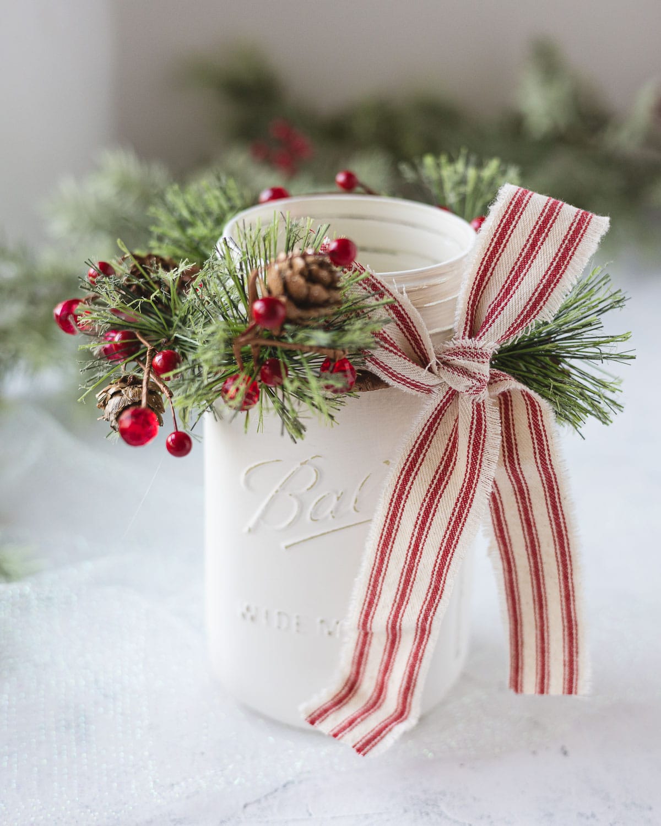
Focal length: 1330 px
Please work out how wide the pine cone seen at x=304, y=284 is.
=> I'd estimate 2.4 centimeters.
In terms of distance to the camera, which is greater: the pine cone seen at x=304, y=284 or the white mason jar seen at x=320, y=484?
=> My answer is the white mason jar.
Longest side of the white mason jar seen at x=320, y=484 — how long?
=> around 19.4 centimeters
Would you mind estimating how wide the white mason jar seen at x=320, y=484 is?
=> Looks like 10.5 centimeters.
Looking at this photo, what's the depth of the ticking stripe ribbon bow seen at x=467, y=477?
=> 45.8 centimeters.
